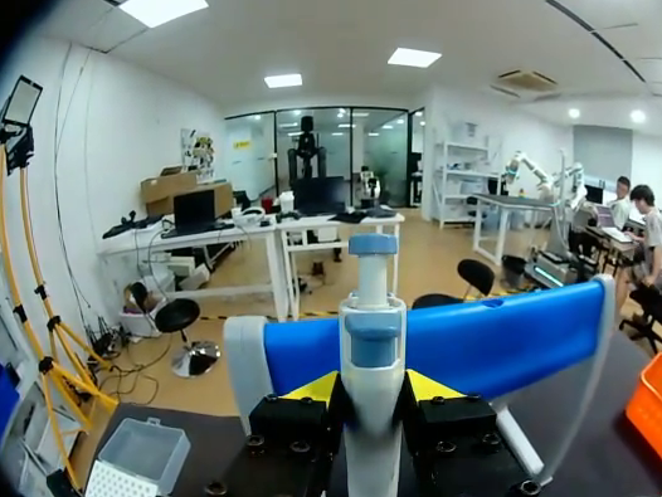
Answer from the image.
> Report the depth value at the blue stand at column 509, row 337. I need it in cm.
13.1 cm
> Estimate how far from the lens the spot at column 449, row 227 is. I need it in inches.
166.1 in
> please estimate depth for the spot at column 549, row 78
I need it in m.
2.143 m
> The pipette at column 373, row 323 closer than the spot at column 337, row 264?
Yes
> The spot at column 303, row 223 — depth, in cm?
162.1 cm
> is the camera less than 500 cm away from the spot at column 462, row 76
Yes
